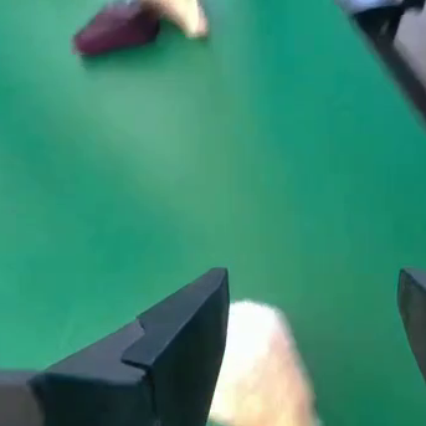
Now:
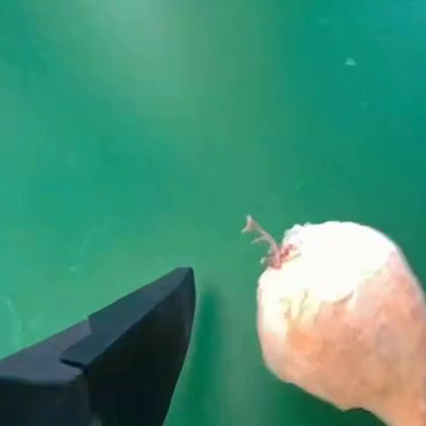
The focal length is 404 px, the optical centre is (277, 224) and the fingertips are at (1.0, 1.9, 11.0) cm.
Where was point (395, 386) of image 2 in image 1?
[271, 417]
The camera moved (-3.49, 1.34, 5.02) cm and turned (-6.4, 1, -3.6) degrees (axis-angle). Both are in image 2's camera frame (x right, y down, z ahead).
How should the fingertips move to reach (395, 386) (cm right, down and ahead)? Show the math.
Same point in image 1: (271, 417)
Lens distortion: small
With the camera's turn undone = (271, 417) rotated by (6.4, -1, 3.6) degrees = (254, 363)
Shift in x = 254 − 395 = -141 px
Pixels from centre = 254 − 277 = -23 px
Depth = (focal length × move right − pixels from centre × move ahead) ÷ shift = (404 × (-3.49) − (-23) × 5.02) ÷ (-141) = (-1409.96 − (-115.46)) ÷ (-141) = -1294.5 ÷ (-141) = 9.2 cm
Right of the camera = (x − centre x) × depth ÷ focal length = (395 − 277) × 9.2 ÷ 404 = 2.7 cm
Down from the camera = (y − centre y) × depth ÷ focal length = (386 − 224) × 9.2 ÷ 404 = 3.7 cm
From the fingertips = (right, down, depth) − fingertips = (2.7, 3.7, 9.2) − (1.0, 1.9, 11.0) = (1.7, 1.8, -1.8) cm
Between the fingers? maybe
